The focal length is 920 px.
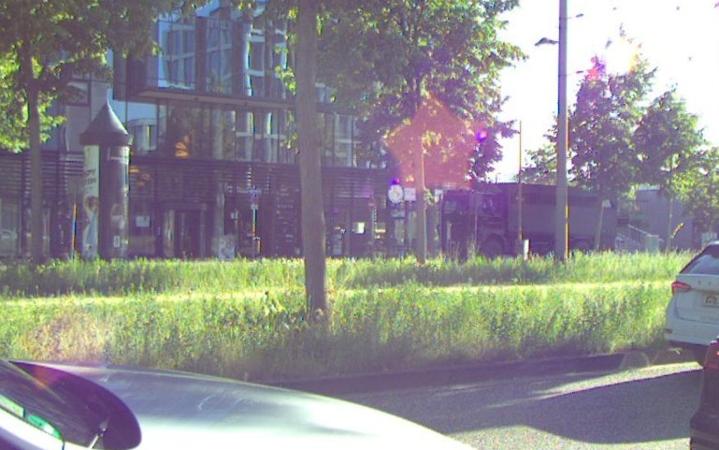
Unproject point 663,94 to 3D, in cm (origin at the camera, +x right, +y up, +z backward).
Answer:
(934, 387, -2915)

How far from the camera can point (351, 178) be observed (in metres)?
61.8

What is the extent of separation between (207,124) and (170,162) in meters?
8.00

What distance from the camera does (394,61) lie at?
2161cm

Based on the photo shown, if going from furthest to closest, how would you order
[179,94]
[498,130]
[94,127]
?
[179,94]
[498,130]
[94,127]

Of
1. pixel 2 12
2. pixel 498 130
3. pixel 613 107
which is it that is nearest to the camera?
pixel 2 12

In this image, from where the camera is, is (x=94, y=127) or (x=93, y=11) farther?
(x=94, y=127)

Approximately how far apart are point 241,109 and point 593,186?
21.7 meters

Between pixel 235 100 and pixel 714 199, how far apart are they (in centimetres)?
2598

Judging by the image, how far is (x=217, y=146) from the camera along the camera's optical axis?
4892cm

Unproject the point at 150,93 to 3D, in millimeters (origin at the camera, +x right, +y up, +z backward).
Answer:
(-11100, 6731, -48112)

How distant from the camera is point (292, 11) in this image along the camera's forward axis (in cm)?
920

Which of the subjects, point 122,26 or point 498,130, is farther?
point 498,130

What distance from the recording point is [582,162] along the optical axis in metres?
46.6

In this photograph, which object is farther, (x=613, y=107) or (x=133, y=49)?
(x=613, y=107)

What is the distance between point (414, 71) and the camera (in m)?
24.4

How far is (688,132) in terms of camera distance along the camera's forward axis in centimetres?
2909

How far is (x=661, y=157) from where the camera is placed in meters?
29.6

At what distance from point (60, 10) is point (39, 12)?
3.05m

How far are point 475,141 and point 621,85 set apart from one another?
10.5 meters

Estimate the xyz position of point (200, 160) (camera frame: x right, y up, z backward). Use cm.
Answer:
(-835, 326, -4747)

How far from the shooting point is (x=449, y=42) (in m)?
23.4

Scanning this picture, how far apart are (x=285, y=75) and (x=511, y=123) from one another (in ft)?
98.6
